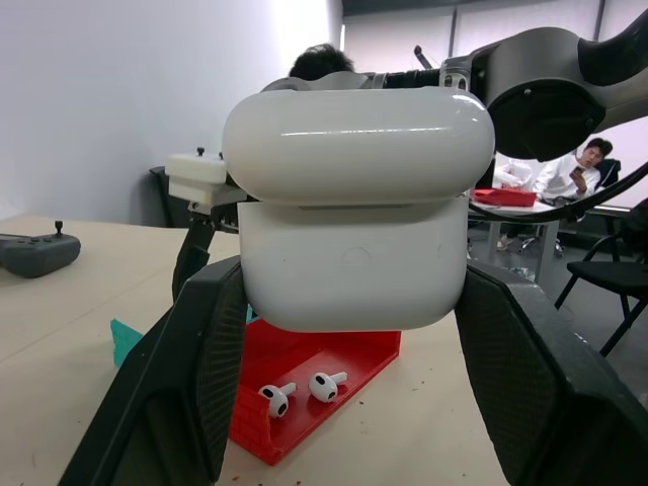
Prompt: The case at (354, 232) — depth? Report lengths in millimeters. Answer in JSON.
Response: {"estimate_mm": 85}

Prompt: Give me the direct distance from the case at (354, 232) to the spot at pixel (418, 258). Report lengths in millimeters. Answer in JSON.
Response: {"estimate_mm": 15}

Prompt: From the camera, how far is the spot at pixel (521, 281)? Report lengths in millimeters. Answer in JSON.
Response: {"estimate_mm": 78}

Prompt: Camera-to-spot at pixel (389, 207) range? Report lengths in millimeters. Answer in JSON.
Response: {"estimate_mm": 84}

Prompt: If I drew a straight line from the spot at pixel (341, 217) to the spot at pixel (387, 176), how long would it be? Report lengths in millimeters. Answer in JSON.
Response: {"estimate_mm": 15}

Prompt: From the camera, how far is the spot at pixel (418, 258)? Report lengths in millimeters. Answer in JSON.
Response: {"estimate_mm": 84}

